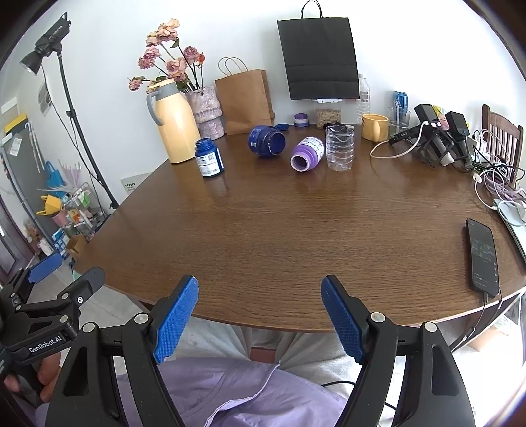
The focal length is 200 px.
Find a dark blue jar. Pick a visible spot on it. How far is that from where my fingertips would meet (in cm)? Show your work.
Where the fingertips would meet: at (261, 277), depth ≈ 12.9 cm
Dark blue jar: at (266, 141), depth ≈ 48.1 cm
Ahead = object depth - fingertip depth = 48.1 - 12.9 = 35.2 cm
Right of the fingertips ≈ 1.5 cm
Down from the fingertips ≈ -24.1 cm
Total distance = √(ahead² + right² + down²) = √(35.2² + 1.5² + (-24.1)²) = 42.7 cm
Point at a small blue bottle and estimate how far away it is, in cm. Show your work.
Pixel: (209, 158)
Edges: (196, 161), (220, 153)
Apparent size = √((220 - 196)² + (161 - 153)²) = 25 px
Actual size ≈ 6.3 cm
Distance = focal length · actual size / apparent size = 200 · 6.3 / 25 = 50.4 cm
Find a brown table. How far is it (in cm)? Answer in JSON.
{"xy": [296, 230], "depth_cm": 31.3}
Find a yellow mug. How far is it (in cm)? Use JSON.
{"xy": [374, 126], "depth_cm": 48.9}
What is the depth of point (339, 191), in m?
0.369
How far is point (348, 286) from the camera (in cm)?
22.2
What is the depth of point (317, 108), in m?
0.709
